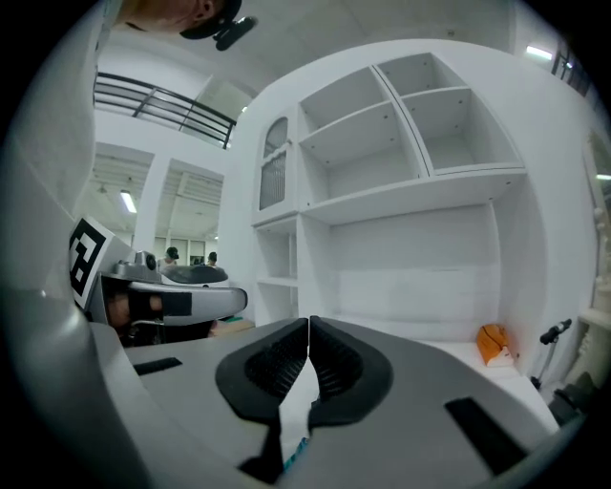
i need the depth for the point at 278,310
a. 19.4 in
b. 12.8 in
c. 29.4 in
c. 29.4 in

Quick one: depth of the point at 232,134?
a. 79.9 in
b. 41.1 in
a. 79.9 in

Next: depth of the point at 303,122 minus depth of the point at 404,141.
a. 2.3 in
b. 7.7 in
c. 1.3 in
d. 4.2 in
b. 7.7 in

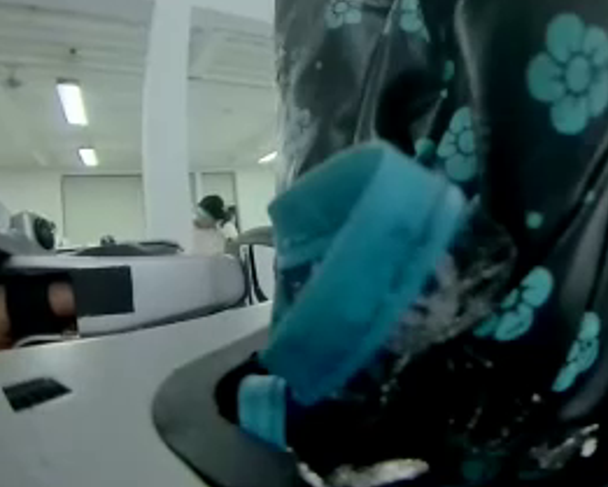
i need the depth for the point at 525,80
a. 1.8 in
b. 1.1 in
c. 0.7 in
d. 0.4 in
a. 1.8 in

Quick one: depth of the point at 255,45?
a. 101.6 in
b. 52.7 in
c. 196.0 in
a. 101.6 in

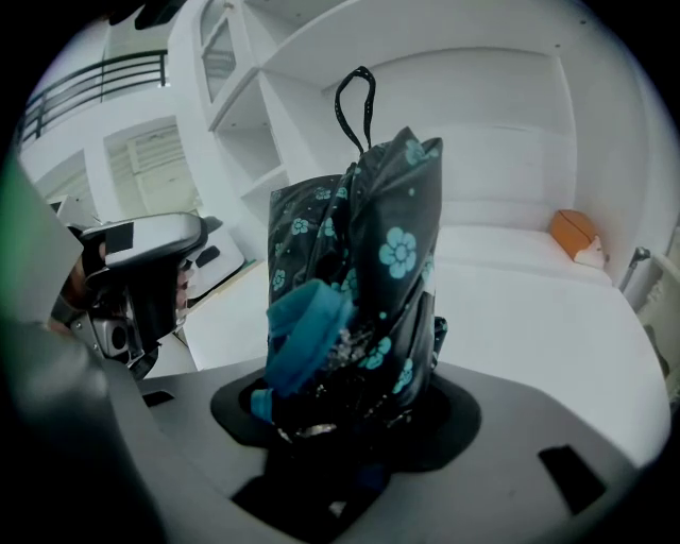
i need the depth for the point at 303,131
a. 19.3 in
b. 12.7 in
b. 12.7 in

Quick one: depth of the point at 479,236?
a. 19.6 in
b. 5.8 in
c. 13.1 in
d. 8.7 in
c. 13.1 in

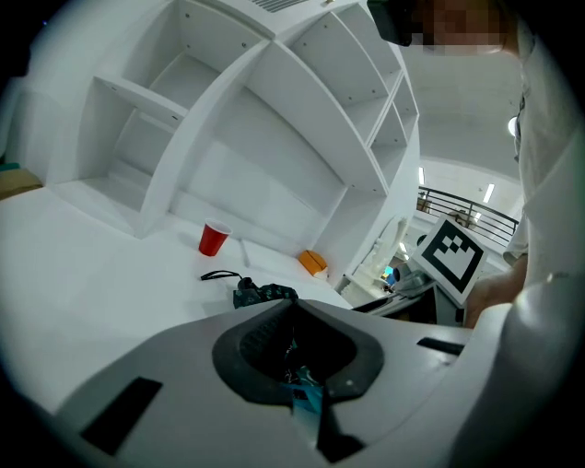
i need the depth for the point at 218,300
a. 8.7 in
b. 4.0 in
a. 8.7 in

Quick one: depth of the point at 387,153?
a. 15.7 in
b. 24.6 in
b. 24.6 in

